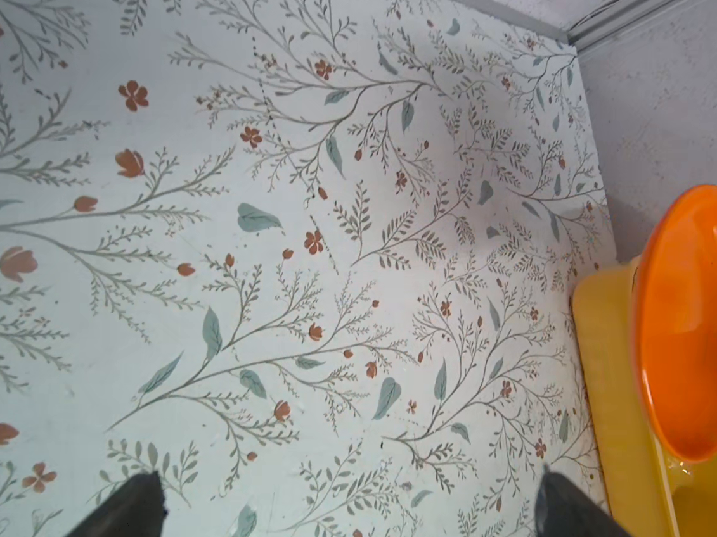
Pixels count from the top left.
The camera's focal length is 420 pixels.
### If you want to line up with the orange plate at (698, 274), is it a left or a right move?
My answer: right.

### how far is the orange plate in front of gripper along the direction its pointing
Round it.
Around 7 inches to go.

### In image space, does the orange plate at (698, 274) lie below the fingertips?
No.

